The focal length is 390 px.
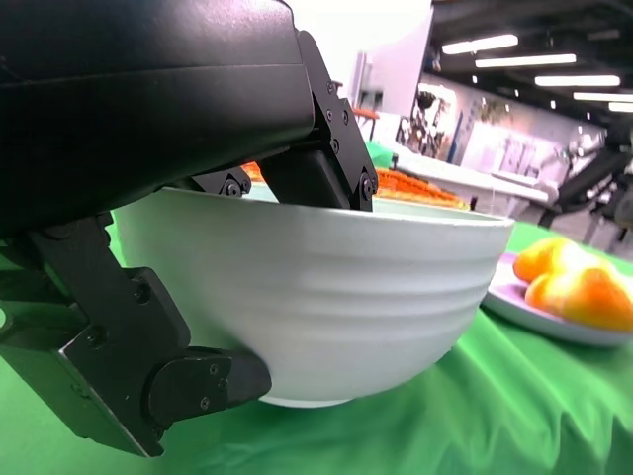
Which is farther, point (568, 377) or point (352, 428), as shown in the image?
point (568, 377)

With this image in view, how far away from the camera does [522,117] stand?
540.3cm

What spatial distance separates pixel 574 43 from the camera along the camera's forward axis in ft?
16.747

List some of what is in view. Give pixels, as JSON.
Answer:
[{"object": "bowl", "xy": [336, 297]}]

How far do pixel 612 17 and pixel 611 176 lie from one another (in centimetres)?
437.9

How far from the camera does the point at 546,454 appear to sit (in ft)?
0.699

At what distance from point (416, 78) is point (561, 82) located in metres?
5.243

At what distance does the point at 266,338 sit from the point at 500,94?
6.105 m

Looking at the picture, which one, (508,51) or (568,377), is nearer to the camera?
(568,377)

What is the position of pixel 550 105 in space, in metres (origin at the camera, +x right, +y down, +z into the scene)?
(3.205, -1.874, 5.378)

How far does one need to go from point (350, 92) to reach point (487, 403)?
1.560 metres

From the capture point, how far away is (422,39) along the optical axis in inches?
49.83

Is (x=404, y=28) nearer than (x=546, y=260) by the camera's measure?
No

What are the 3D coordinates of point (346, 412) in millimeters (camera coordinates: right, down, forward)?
(13, 92, 204)

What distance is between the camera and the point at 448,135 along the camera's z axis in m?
5.352

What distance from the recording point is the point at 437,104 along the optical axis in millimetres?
5196

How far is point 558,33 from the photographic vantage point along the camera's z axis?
507.5cm

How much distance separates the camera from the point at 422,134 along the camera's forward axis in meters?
5.309
